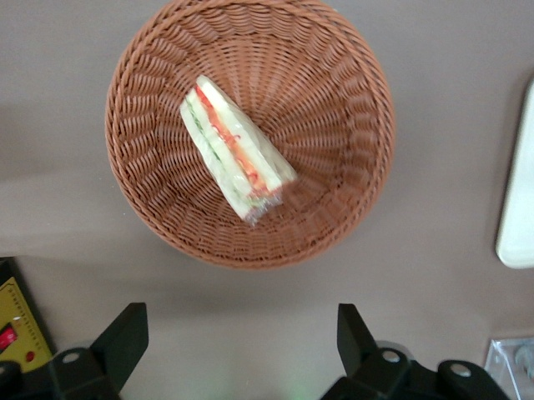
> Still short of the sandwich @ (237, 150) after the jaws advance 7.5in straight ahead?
no
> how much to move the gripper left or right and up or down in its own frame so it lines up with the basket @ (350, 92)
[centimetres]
right: 9.7 / up: 13.8
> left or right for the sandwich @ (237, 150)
left
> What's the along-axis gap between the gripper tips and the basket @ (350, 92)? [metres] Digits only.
0.195
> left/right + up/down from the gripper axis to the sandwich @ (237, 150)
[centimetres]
left: 1.5 / up: 7.8
